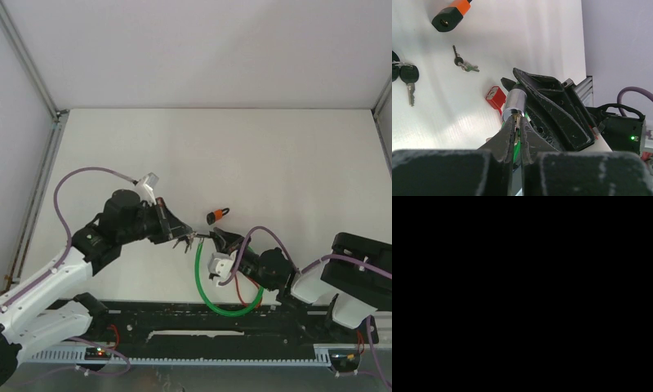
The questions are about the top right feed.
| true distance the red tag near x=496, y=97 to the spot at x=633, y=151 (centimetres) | 23 |
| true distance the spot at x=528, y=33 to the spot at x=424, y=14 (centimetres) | 24 |
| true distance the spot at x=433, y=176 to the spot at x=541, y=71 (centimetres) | 45 |
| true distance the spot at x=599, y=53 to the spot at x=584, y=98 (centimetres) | 19 |
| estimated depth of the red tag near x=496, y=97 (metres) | 0.32 |
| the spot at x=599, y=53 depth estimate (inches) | 29 |
